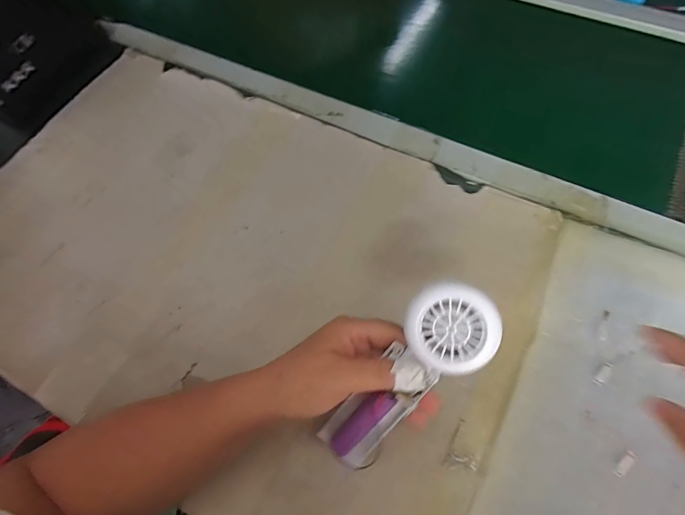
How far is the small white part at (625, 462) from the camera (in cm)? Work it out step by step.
Endpoints: (634, 452), (615, 475)
Actual size ≈ 2.3 cm
Size in pixels = √((634 − 615)² + (475 − 452)²) = 30 px
Focal length ≈ 370 px
Distance from the camera = focal length × actual size / size in pixels = 370 × 2.3 / 30 = 28.4 cm
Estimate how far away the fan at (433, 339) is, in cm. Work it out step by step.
Endpoints: (485, 294), (330, 450)
Actual size ≈ 14.9 cm
Size in pixels = √((485 − 330)² + (450 − 294)²) = 220 px
Distance from the camera = focal length × actual size / size in pixels = 370 × 14.9 / 220 = 25.1 cm
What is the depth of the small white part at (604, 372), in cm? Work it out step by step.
Endpoints: (610, 362), (597, 384)
Actual size ≈ 2.2 cm
Size in pixels = √((610 − 597)² + (384 − 362)²) = 26 px
Distance from the camera = focal length × actual size / size in pixels = 370 × 2.2 / 26 = 31.3 cm
